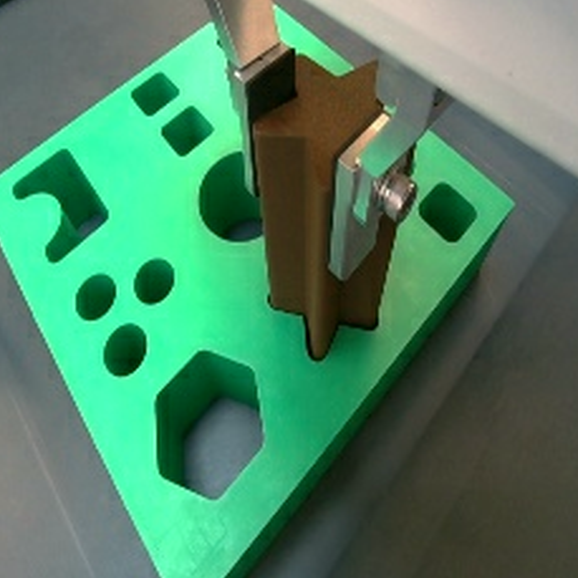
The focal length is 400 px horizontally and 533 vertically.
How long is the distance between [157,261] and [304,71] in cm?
11.6

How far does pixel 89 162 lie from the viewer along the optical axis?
0.245 meters

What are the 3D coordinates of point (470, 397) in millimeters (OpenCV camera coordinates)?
(105, 47, 227)

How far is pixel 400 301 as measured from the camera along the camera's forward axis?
0.660ft

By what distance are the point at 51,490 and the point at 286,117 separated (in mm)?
200

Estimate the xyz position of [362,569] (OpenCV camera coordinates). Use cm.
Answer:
(3.7, 10.6, 19.5)

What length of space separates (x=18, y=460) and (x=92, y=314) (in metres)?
0.077

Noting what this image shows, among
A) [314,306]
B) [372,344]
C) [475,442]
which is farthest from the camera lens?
[475,442]

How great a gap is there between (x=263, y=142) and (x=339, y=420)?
0.322ft

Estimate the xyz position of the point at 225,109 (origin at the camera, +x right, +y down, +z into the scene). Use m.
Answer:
(-0.042, -0.089, 0.261)

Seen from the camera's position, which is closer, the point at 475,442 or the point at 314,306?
the point at 314,306

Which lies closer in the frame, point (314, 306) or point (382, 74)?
point (382, 74)

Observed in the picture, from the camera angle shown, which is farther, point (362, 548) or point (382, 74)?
point (362, 548)

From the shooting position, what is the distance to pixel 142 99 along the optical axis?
0.279m

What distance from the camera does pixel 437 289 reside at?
20.4cm

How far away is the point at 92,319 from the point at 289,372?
117mm

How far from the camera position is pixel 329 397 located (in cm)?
18.2

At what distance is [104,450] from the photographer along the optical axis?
0.173m

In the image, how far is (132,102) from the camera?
10.51 inches

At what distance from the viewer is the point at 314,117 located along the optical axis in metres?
0.133

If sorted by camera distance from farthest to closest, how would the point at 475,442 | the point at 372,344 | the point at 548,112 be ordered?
1. the point at 475,442
2. the point at 372,344
3. the point at 548,112

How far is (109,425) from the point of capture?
0.584ft

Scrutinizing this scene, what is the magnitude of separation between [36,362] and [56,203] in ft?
0.254
